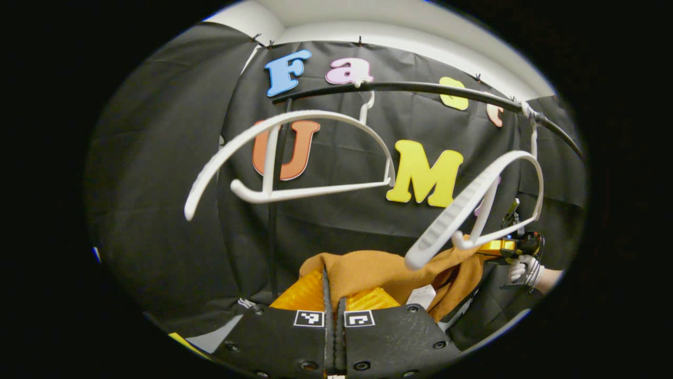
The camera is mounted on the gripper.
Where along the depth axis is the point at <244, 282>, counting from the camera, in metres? about 0.761 metres
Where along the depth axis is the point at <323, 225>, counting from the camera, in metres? about 0.685 metres
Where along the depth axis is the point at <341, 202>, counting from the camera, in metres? about 0.662 metres
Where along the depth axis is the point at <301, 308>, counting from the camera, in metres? about 0.072 metres
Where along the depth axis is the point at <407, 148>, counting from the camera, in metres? about 0.608 metres
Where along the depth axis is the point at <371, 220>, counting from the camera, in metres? about 0.682 metres
